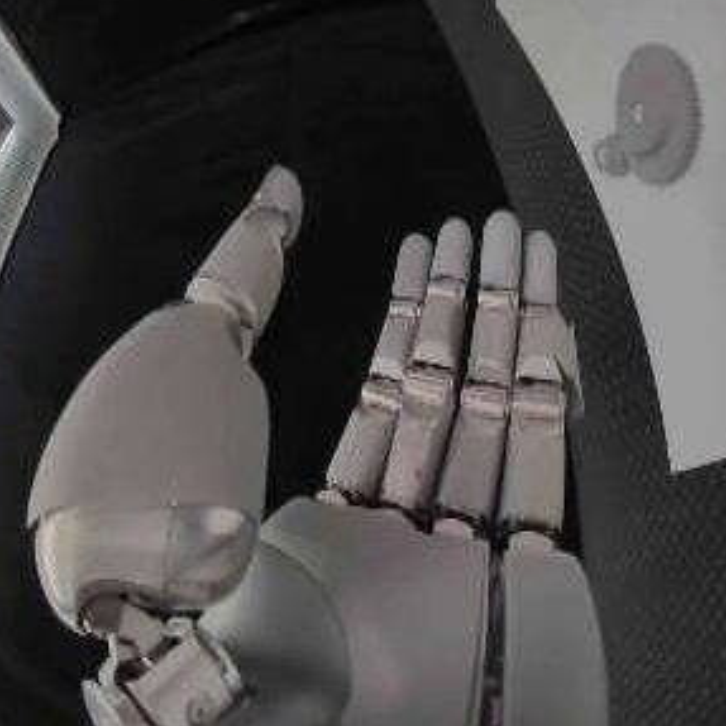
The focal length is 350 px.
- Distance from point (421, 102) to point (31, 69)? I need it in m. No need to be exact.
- Around 2.02 m.
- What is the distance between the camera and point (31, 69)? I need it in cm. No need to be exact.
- 95 cm or so.
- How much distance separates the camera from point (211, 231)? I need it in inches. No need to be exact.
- Point (211, 231) sits about 39 in away.
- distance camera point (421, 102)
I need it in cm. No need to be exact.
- 106 cm, roughly.
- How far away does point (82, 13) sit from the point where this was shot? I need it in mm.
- Maybe 845 mm.
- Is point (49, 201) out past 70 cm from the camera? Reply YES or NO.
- YES
